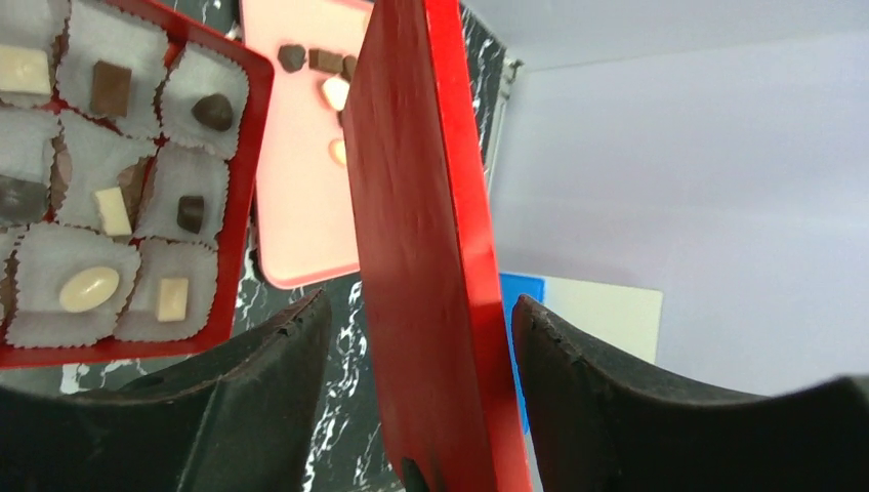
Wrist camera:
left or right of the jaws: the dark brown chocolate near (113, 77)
Left

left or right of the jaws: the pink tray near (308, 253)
Left

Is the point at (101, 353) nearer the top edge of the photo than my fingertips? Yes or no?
No

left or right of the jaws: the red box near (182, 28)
Left

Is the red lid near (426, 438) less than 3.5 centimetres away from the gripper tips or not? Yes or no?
No

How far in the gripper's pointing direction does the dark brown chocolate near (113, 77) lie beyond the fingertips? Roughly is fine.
22 centimetres

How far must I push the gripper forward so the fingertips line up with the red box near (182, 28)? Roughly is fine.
26 centimetres

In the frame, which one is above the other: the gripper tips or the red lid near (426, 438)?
The gripper tips

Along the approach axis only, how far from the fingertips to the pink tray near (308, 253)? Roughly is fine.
23 centimetres

